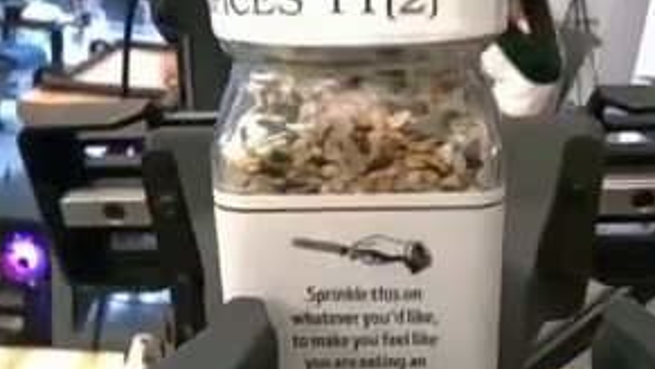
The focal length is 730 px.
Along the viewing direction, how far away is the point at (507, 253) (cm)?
15 centimeters
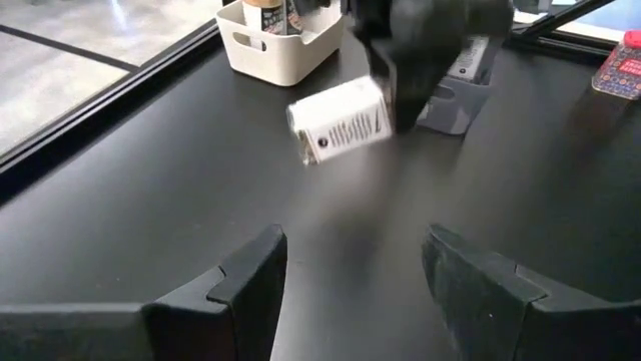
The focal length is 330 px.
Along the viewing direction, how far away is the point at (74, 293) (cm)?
28 centimeters
